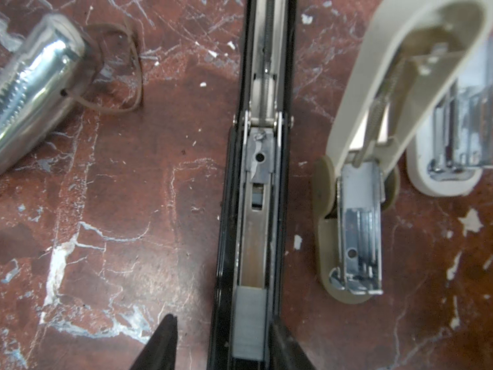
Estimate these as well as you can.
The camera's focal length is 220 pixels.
With the camera turning rightward, would whatever is at the centre of the current view leave the shot earlier or later than the beige stapler located at x=352, y=204?
Earlier
If the gripper were lined up over the black stapler located at x=265, y=102 but meant to reach the beige stapler located at x=352, y=204, which way should it shift in the image, left or right?
Right
